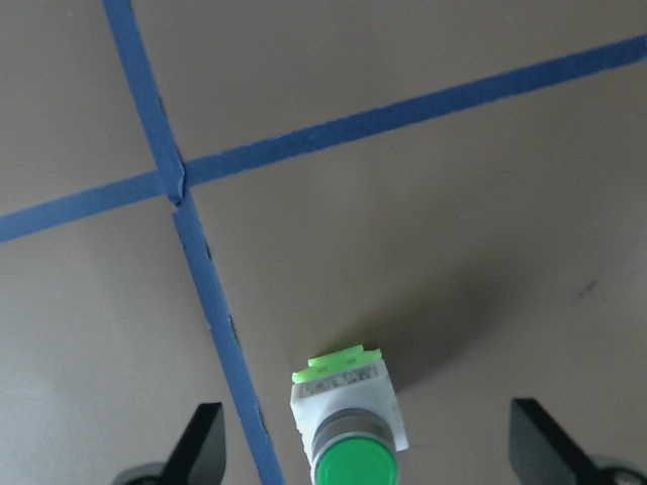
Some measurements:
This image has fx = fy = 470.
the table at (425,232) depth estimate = 7.5 inches.
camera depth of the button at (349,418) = 5.8 inches.
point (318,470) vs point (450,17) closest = Point (318,470).
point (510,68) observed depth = 7.2 inches.
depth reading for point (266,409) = 7.9 inches.
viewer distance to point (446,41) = 7.1 inches.
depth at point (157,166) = 7.2 inches.
